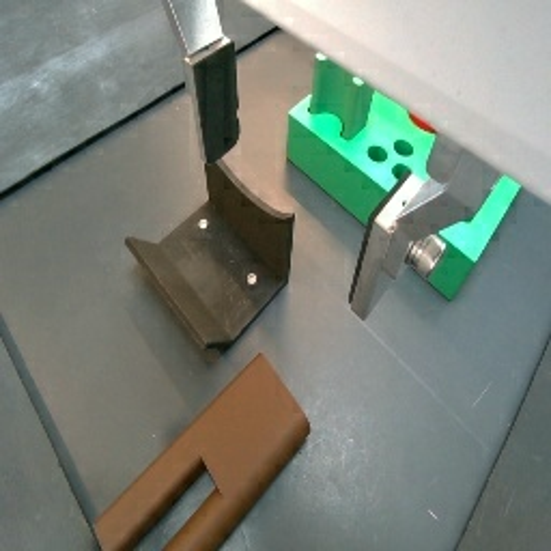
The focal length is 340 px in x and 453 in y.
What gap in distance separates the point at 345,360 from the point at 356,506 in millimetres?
91

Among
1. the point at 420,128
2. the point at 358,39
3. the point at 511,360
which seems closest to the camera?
the point at 358,39

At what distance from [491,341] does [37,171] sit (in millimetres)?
520

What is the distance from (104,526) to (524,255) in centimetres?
44.2

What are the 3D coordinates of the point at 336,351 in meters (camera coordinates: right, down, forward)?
(0.063, 0.053, 0.311)

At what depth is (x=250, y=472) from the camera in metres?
0.24

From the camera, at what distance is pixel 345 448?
0.895ft

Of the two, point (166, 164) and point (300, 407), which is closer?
point (300, 407)

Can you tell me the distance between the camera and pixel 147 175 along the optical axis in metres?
0.41

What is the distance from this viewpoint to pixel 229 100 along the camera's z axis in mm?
154

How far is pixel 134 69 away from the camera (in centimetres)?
45.0

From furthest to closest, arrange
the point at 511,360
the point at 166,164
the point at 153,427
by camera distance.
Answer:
the point at 166,164
the point at 511,360
the point at 153,427

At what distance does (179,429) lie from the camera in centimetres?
27.7

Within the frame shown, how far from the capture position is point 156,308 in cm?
32.7

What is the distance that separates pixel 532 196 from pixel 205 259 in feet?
1.30

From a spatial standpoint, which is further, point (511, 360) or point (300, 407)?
point (511, 360)

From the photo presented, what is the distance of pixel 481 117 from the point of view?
62 mm

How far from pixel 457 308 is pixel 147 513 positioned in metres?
0.31

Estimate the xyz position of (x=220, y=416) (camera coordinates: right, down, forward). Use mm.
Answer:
(-37, 82, 259)

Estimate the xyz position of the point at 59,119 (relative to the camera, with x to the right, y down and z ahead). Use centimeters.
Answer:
(-25.8, -14.4, 40.9)

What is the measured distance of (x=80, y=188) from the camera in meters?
0.40

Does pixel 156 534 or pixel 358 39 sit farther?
pixel 156 534

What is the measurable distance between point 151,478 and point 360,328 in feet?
0.67
